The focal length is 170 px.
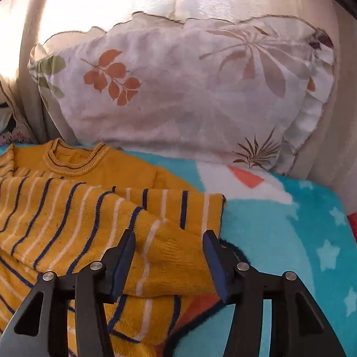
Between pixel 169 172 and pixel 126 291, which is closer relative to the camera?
pixel 126 291

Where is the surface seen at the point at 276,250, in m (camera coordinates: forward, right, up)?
(0.157, 0.113, -0.079)

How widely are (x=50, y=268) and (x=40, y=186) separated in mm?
99

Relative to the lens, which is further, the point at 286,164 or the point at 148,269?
the point at 286,164

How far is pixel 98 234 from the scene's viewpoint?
13.5cm

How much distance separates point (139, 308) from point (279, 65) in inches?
11.17

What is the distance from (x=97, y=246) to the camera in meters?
0.128

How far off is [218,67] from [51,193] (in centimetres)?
23.6

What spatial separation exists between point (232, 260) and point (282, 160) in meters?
0.250

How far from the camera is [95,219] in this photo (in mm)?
141

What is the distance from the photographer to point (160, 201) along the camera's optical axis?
16.8 cm

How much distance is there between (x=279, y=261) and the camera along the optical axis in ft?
0.483

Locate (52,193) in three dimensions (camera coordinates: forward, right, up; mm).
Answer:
(151, -141, -15)

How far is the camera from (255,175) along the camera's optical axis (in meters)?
0.244

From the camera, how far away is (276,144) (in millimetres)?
231

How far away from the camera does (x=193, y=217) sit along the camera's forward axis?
0.158 metres

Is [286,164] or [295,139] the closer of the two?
[295,139]
